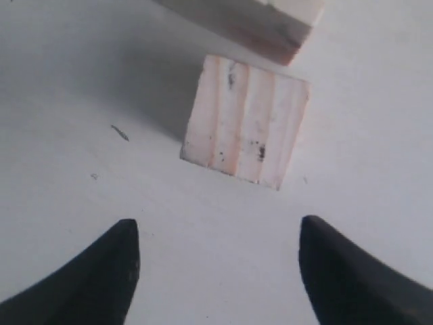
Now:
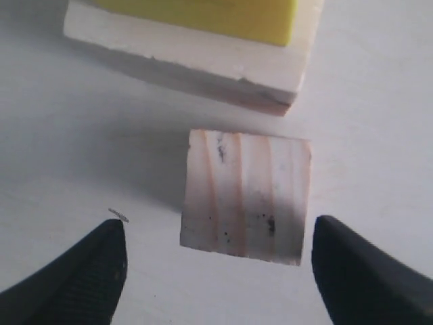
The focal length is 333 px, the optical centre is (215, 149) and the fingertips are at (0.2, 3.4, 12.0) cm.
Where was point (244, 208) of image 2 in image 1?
[242, 133]
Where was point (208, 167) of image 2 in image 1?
[216, 91]
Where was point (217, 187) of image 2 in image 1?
[221, 111]
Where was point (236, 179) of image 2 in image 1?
[239, 106]
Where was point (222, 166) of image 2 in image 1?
[229, 93]
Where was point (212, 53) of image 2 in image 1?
out of view
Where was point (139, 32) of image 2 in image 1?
out of view
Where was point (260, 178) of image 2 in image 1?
[261, 109]
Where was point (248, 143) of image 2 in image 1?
[256, 75]
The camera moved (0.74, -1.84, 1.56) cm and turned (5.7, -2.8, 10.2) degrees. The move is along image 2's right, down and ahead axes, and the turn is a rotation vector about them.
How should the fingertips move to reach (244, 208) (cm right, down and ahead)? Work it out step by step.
Match in image 1: (242, 133)
Lens distortion: small
Corrected for the turn = (242, 133) rotated by (-5.7, 2.8, -10.2) degrees = (258, 160)
Shift in y = 160 − 208 = -48 px
Pixels from centre = 160 − 149 = 11 px
Depth = (focal length × move down − pixels from centre × move ahead) ÷ shift = (333 × (-1.84) − 11 × 1.56) ÷ (-48) = (-612.72 − 17.16) ÷ (-48) = -629.88 ÷ (-48) = 13.1 cm
Right of the camera = (x − centre x) × depth ÷ focal length = (244 − 215) × 13.1 ÷ 333 = 1.1 cm
Down from the camera = (y − centre y) × depth ÷ focal length = (208 − 149) × 13.1 ÷ 333 = 2.3 cm
Offset = (right, down, depth) − fingertips = (1.1, 2.3, 13.1) − (0.2, 3.4, 12.0) = (0.9, -1.1, 1.1) cm
Between the fingers? maybe
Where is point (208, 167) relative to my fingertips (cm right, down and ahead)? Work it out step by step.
Match in image 1: (216, 91)
Lens distortion: small
Corrected for the turn = (216, 91) rotated by (-5.7, 2.8, -10.2) degrees = (225, 124)
Shift in y = 124 − 167 = -43 px
Pixels from centre = 124 − 149 = -25 px
Depth = (focal length × move down − pixels from centre × move ahead) ÷ shift = (333 × (-1.84) − (-25) × 1.56) ÷ (-43) = (-612.72 − (-39)) ÷ (-43) = -573.72 ÷ (-43) = 13.3 cm
Right of the camera = (x − centre x) × depth ÷ focal length = (208 − 215) × 13.3 ÷ 333 = -0.3 cm
Down from the camera = (y − centre y) × depth ÷ focal length = (167 − 149) × 13.3 ÷ 333 = 0.7 cm
Offset = (right, down, depth) − fingertips = (-0.3, 0.7, 13.3) − (0.2, 3.4, 12.0) = (-0.5, -2.7, 1.3) cm
Between the fingers? no
